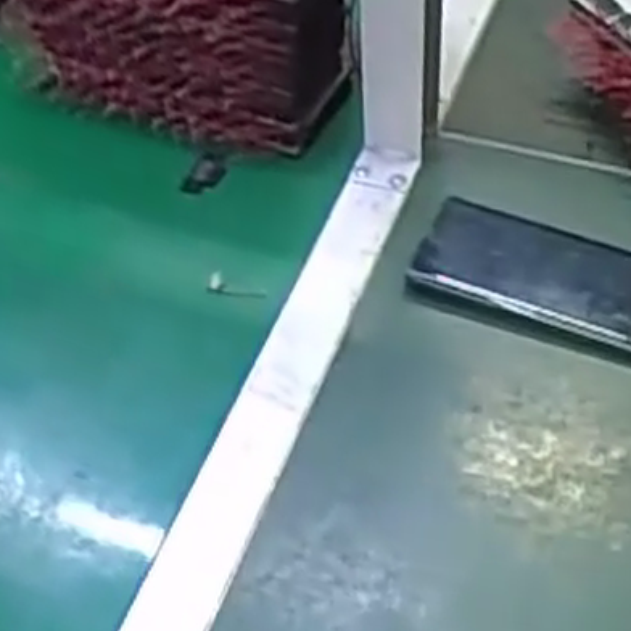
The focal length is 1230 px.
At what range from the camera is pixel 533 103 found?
0.812 meters

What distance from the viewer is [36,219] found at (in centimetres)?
79.5

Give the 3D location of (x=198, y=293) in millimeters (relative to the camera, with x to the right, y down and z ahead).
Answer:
(-70, -13, 751)

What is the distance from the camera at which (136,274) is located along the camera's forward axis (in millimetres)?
770

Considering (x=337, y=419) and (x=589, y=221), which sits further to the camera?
(x=589, y=221)

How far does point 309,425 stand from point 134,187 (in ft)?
0.752

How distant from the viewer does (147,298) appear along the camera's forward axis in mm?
760

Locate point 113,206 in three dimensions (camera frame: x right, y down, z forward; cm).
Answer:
(-12.9, -7.0, 80.6)

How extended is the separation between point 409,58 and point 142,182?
0.193m

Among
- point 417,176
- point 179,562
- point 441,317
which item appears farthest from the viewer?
point 417,176

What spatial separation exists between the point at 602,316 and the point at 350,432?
0.162 meters

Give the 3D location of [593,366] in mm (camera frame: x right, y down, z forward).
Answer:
(156, 28, 682)

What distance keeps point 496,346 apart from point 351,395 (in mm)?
86

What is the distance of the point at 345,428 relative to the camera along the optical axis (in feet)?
2.205

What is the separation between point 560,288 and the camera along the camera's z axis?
0.710 metres

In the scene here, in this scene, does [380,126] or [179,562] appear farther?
[380,126]

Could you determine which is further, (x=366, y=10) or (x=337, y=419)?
(x=366, y=10)

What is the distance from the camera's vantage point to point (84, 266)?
2.541ft

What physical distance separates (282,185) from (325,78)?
74 mm

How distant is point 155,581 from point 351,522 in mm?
107

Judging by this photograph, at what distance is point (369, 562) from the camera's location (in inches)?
25.98

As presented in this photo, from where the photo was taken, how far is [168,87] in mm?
827

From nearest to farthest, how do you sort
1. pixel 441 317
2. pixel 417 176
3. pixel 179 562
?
pixel 179 562 < pixel 441 317 < pixel 417 176
